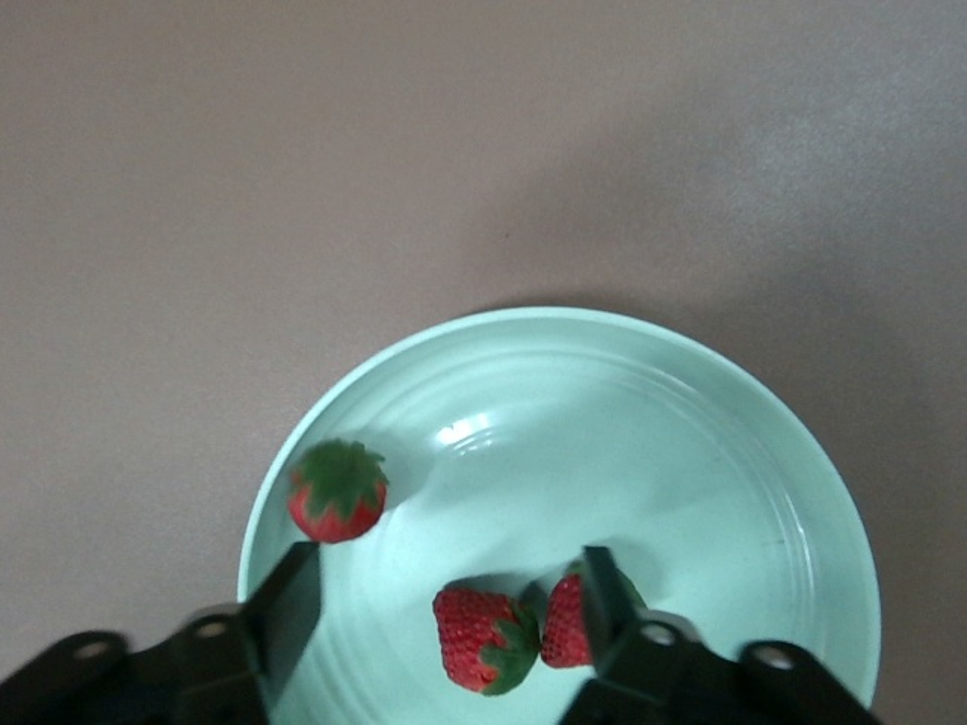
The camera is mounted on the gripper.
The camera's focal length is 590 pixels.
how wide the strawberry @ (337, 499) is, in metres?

My estimate is 0.029 m.

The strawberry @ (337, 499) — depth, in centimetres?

Looks like 18.2 cm.

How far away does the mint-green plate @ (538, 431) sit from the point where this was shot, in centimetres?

Roughly 19.8 cm.

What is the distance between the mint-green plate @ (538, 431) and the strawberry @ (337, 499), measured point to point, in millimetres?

~69 mm

